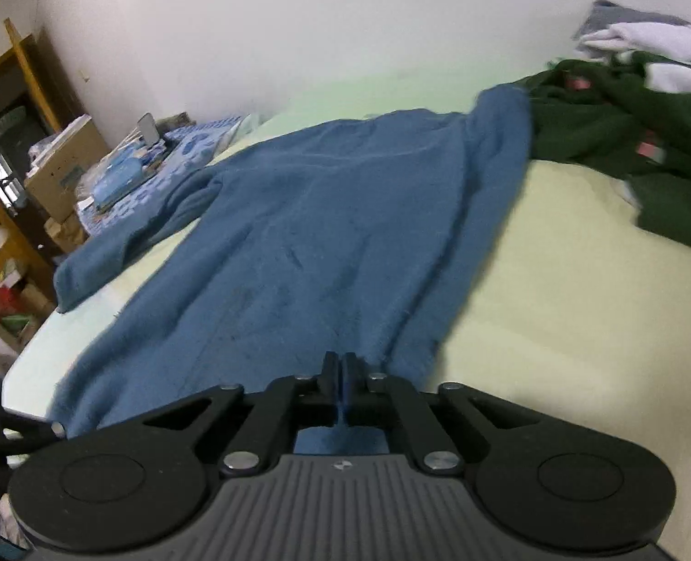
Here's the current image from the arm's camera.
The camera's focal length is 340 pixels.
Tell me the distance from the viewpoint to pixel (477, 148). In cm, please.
25.5
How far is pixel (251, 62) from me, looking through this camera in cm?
63.4
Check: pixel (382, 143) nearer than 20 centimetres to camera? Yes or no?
No.
